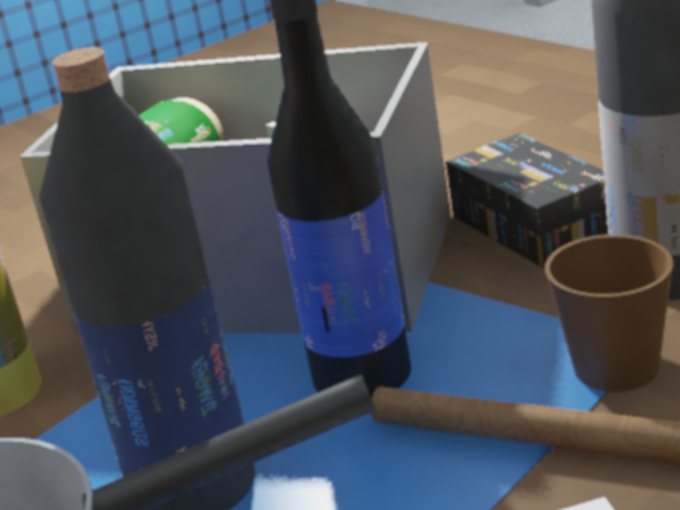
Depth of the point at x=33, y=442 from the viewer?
73.2 centimetres.

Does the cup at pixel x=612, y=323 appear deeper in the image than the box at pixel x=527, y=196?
No.

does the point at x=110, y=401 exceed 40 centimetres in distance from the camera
Yes.

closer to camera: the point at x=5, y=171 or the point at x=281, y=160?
The point at x=281, y=160.

